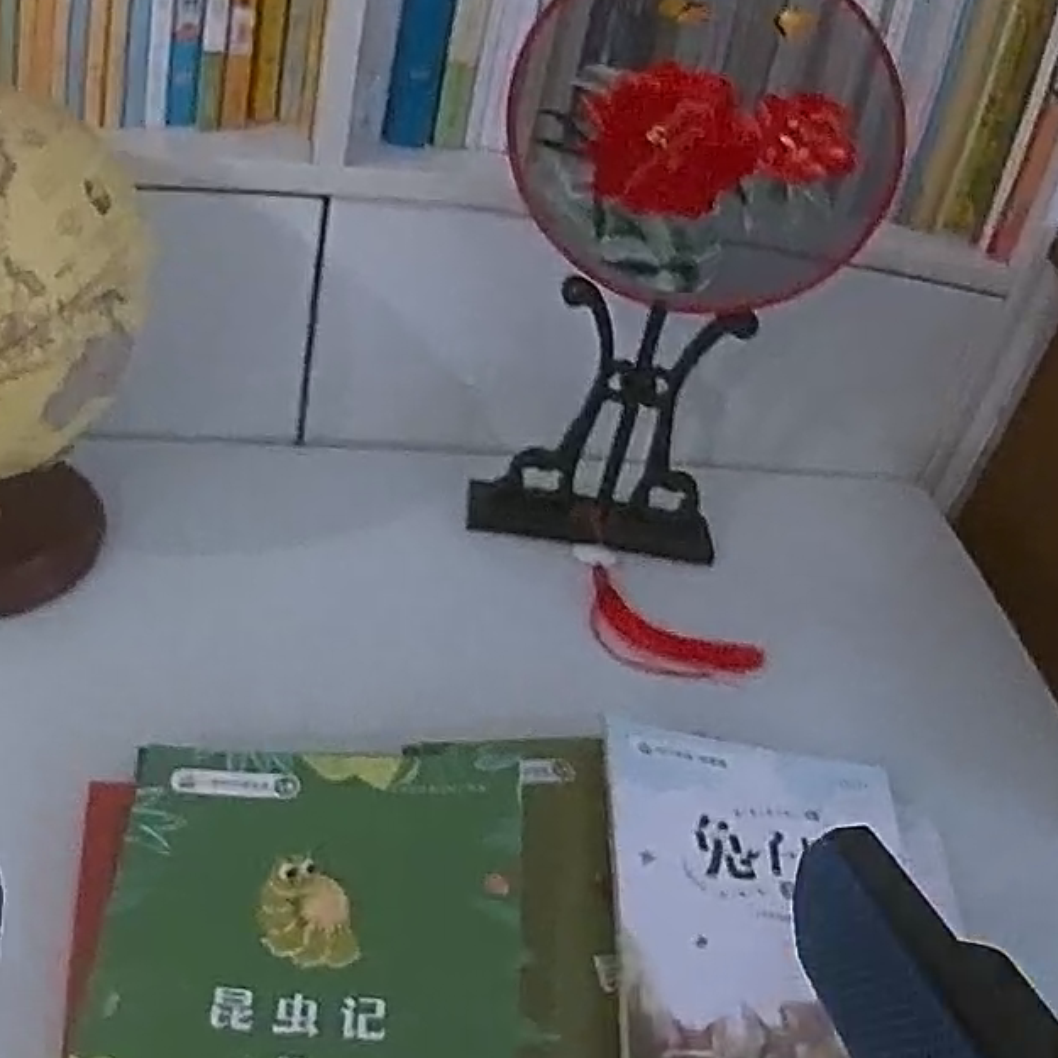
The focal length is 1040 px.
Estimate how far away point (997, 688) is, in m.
0.587
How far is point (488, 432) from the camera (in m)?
0.685
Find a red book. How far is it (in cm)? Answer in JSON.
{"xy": [88, 921], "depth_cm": 40.0}
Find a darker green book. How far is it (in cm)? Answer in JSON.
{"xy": [561, 991], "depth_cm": 38.1}
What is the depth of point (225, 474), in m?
0.638
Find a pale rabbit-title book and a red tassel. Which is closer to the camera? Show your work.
Pale rabbit-title book: at (740, 991), depth ≈ 38.2 cm
Red tassel: at (662, 642), depth ≈ 57.3 cm
Comparison: 38.2 < 57.3
Closer to the camera: pale rabbit-title book
